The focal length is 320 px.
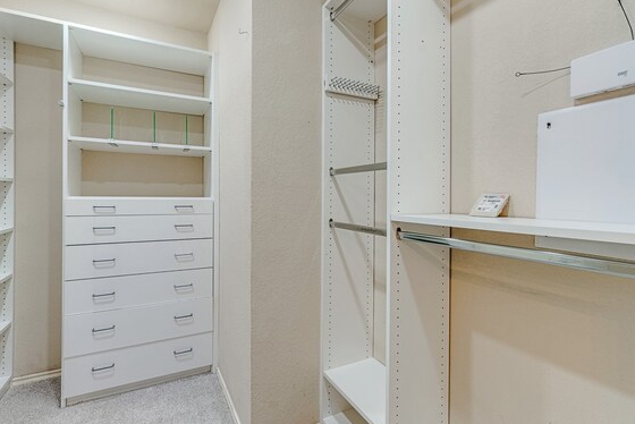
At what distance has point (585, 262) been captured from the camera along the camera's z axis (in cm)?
67

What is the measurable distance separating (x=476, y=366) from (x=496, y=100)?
2.95ft

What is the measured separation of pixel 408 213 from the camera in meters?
1.10

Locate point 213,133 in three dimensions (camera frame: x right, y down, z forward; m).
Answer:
(-0.70, -0.54, 2.19)

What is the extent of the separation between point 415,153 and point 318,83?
72cm

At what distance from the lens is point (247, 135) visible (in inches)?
59.2

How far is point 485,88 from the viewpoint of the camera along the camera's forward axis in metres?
1.05

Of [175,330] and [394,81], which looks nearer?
[394,81]

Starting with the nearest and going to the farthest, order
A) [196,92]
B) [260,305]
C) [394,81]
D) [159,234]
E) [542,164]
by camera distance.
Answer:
[542,164], [394,81], [260,305], [159,234], [196,92]

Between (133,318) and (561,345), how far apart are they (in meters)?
2.15

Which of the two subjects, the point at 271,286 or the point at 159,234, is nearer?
the point at 271,286

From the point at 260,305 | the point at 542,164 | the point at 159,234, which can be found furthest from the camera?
the point at 159,234

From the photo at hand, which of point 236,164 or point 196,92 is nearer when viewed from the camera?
point 236,164

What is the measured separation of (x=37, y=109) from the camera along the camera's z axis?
211cm

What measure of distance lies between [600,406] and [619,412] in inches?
1.5

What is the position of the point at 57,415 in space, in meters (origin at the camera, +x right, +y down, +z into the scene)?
(-1.41, 1.10, 1.84)

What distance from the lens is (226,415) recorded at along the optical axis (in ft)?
5.94

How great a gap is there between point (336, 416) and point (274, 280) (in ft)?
2.55

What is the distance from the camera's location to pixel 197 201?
2.18m

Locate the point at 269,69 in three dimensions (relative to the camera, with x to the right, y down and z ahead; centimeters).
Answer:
(-22, -66, 147)

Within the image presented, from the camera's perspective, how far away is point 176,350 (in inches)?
84.4

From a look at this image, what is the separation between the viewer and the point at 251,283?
148cm

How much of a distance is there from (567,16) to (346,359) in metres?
1.62
